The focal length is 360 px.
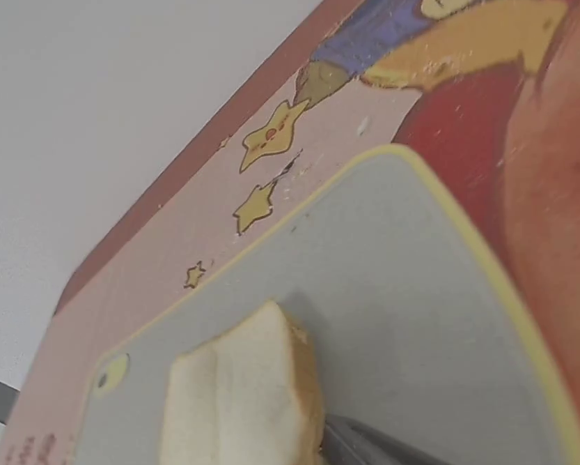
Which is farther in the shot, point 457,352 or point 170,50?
point 170,50

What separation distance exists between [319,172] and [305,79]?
0.115 metres

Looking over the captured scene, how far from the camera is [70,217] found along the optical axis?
494mm

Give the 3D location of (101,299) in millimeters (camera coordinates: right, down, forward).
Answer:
(-199, 74, 350)

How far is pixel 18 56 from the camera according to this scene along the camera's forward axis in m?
0.325

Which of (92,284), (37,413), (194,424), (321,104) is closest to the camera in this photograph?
(194,424)

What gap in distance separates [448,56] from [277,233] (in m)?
0.116

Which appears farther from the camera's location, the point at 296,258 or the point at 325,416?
the point at 296,258

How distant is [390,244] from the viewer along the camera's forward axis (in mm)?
130

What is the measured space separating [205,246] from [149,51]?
0.832ft

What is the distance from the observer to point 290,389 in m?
0.107

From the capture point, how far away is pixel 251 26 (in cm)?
34.9

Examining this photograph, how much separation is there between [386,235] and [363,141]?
6.3 cm

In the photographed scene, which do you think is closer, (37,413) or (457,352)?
(457,352)

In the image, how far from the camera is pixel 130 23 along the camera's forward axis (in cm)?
32.9

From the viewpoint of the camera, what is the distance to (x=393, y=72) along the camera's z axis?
0.190 m

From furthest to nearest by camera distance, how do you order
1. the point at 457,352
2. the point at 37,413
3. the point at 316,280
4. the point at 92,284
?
the point at 92,284 → the point at 37,413 → the point at 316,280 → the point at 457,352

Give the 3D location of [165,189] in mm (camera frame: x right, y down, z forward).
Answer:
(-140, -51, 398)

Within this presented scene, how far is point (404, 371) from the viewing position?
101 millimetres

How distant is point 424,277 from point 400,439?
0.153 feet

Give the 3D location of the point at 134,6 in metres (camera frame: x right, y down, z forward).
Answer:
(-0.143, -0.240, 0.318)

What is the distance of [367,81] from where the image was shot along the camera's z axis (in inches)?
8.02

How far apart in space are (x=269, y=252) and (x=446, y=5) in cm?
16.3
